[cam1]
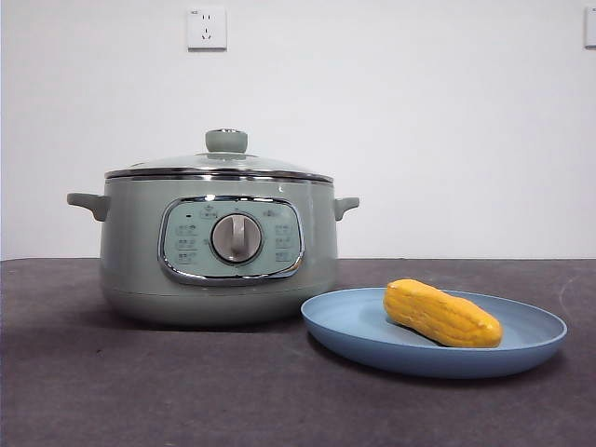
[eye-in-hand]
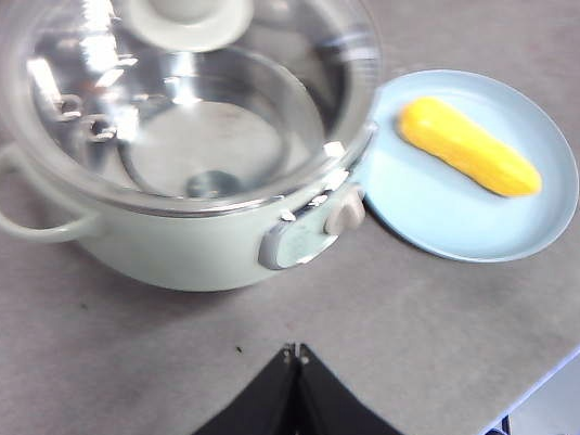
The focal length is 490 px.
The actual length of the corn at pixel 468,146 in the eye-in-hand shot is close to 5.5 inches.
